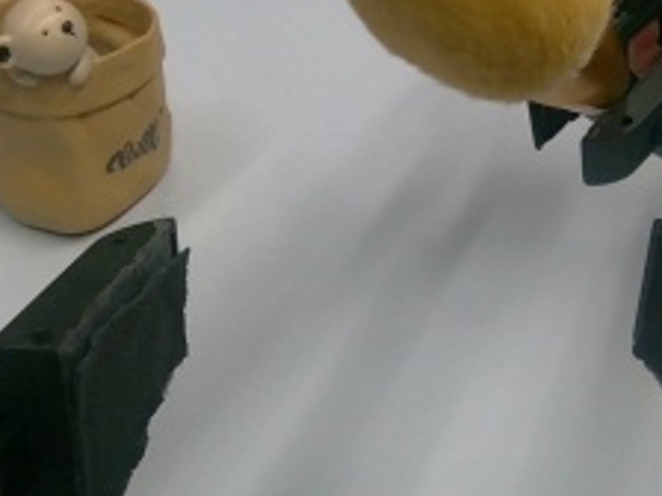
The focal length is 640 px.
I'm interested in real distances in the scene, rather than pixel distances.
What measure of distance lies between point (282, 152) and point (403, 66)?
11.8 cm

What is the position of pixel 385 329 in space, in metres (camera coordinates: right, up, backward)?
(0.022, -0.033, -0.263)

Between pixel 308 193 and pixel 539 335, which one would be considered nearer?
pixel 539 335

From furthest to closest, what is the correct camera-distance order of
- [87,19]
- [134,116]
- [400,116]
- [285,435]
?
[400,116], [87,19], [134,116], [285,435]

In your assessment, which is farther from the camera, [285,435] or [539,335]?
[539,335]

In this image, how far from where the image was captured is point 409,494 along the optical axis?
21.7cm

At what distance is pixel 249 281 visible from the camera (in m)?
0.27

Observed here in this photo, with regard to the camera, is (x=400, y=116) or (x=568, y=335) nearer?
(x=568, y=335)

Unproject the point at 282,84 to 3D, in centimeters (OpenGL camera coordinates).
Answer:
(-2.8, 9.6, -37.4)

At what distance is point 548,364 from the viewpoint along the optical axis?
259 mm

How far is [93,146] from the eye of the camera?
25.3 cm

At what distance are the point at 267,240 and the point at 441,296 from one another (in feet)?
0.27

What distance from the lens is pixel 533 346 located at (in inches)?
10.38

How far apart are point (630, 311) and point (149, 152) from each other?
22.5 cm

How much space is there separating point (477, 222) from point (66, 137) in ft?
0.61

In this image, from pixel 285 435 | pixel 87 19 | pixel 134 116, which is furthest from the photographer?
pixel 87 19

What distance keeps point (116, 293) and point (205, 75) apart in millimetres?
316

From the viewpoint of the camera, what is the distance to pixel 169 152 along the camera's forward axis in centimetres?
30.5

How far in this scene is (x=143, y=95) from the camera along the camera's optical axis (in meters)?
0.26

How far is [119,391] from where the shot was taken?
0.08 metres

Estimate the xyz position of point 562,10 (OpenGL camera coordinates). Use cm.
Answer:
(3.7, 3.8, -9.9)

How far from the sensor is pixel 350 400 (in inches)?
9.43

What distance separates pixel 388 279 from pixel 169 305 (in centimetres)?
19.4
